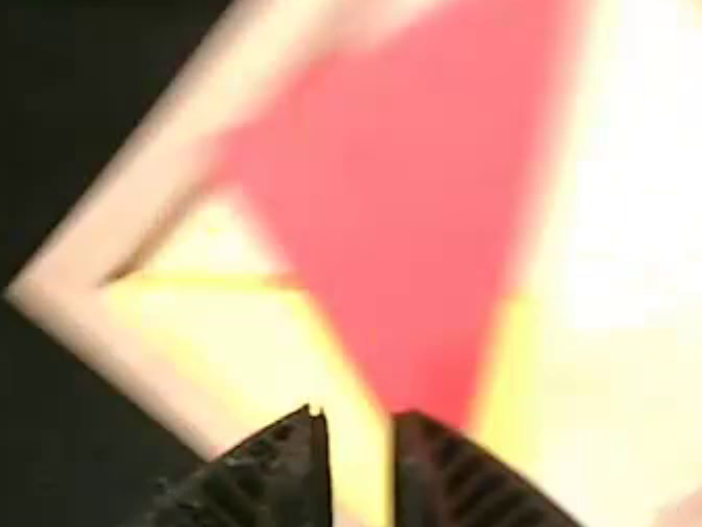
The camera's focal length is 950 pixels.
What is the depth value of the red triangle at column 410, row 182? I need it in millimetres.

It's 154 mm away.

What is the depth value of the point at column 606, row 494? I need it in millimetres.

It's 170 mm away.

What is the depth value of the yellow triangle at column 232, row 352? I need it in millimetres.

It's 164 mm away.

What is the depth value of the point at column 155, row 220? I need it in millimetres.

It's 157 mm away.

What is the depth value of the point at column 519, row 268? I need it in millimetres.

It's 158 mm away.

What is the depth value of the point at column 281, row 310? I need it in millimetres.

It's 161 mm away.

